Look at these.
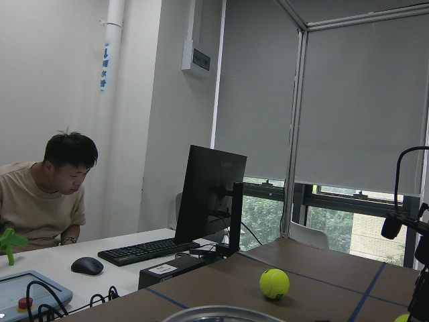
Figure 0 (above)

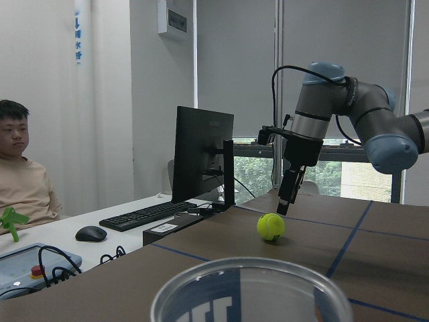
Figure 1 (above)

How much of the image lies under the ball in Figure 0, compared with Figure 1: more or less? Less.
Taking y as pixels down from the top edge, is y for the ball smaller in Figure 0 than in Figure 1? No.
